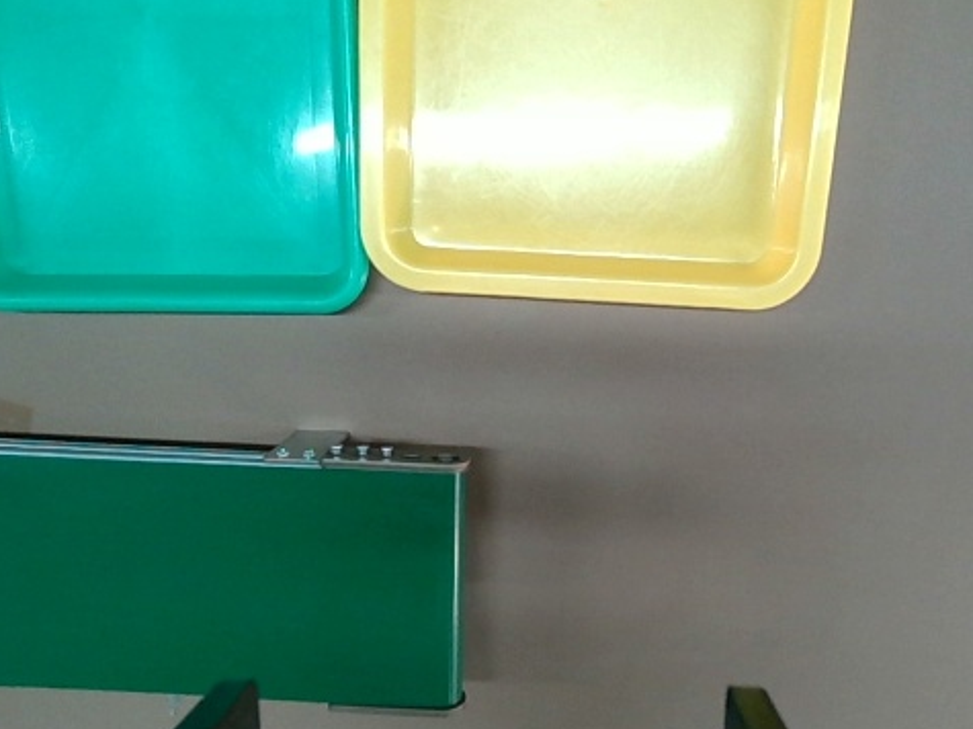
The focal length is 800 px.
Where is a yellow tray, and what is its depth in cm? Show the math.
Location: (599, 105)
Opposite edges: (363, 115), (836, 115)
Span in the image = 836 − 363 = 473 px
Real span ≈ 26.3 cm
Depth = focal length × real span / span in the image = 800 × 26.3 / 473 = 44.5 cm
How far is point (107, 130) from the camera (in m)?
0.47
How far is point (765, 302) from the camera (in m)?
0.46
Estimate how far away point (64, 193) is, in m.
0.48
